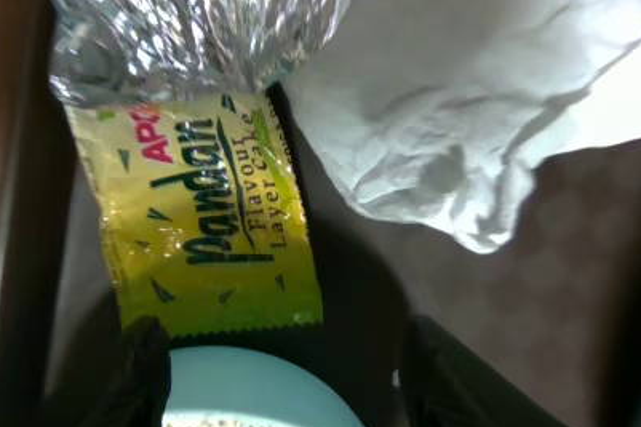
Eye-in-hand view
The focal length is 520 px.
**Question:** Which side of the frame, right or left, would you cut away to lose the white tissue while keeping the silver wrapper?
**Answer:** right

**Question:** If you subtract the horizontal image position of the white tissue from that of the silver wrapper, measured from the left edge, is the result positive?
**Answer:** no

